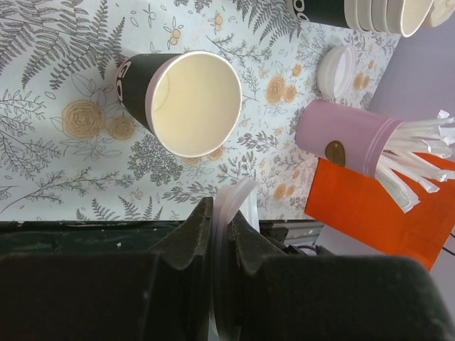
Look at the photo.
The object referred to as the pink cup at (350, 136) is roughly 15.3 cm long.
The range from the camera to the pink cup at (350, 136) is 45.4 cm.
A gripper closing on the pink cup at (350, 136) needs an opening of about 9.8 cm.
